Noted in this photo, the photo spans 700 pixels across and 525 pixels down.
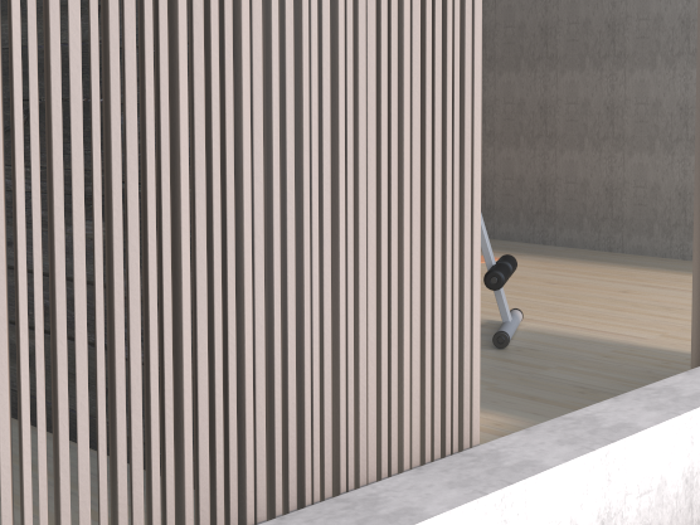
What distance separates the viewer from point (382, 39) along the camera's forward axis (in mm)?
1953

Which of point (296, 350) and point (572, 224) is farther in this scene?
point (572, 224)

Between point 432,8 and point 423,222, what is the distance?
402 millimetres

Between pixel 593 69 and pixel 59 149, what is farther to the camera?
pixel 593 69

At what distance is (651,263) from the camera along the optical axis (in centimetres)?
634

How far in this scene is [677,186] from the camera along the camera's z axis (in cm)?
644

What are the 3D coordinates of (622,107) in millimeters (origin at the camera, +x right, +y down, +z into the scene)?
(1650, -936, 6644)

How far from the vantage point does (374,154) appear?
1964 mm

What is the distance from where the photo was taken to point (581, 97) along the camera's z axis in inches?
270

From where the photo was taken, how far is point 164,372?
1.71 meters

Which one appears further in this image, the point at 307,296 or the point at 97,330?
the point at 307,296

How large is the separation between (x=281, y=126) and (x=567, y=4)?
538cm

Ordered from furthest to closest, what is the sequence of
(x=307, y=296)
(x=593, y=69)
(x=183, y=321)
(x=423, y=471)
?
(x=593, y=69) → (x=423, y=471) → (x=307, y=296) → (x=183, y=321)

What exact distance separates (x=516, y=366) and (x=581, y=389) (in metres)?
0.36

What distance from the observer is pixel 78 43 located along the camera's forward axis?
1538 mm

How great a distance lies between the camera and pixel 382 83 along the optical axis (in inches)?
77.3

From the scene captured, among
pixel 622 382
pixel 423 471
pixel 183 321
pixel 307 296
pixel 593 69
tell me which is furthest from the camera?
pixel 593 69

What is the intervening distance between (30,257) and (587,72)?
444 centimetres

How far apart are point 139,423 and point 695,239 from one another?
1.76 metres

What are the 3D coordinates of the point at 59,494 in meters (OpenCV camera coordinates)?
(-0.40, 0.32, 1.61)

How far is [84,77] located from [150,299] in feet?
4.72

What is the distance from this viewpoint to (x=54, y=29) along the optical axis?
1.51 m

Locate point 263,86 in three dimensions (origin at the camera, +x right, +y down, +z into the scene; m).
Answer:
(-0.14, -0.29, 1.84)
